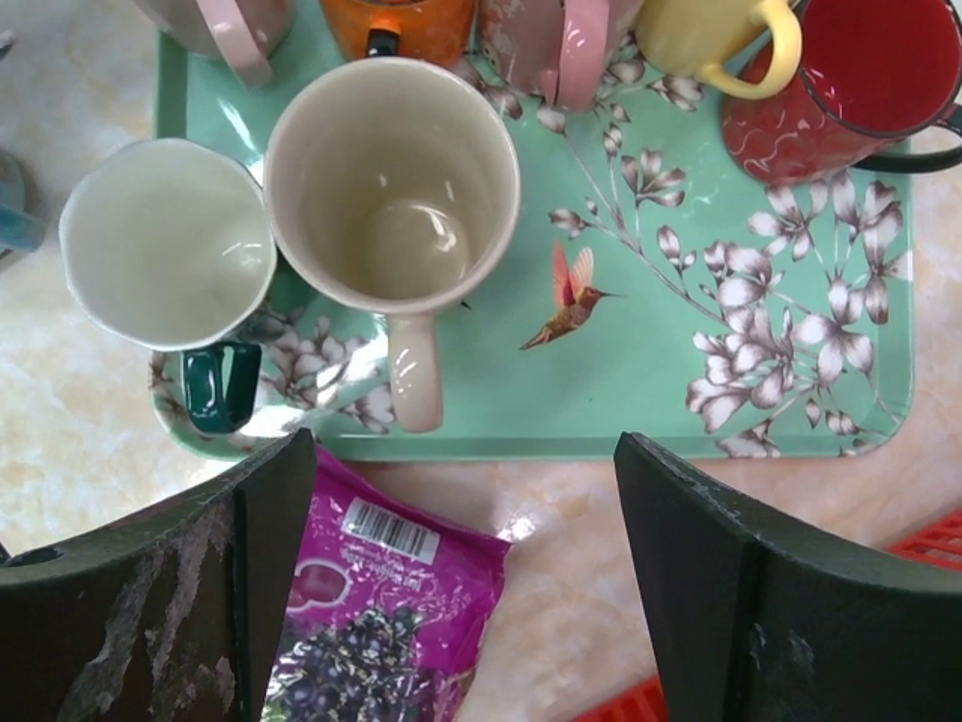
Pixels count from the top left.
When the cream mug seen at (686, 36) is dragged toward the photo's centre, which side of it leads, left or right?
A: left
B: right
A
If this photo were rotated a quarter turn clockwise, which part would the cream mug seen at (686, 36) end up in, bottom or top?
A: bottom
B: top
A
